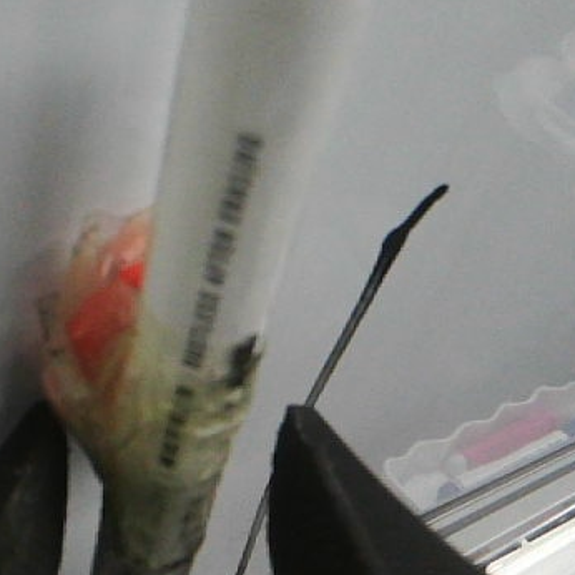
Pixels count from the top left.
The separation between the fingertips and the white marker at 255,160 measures 2 in.
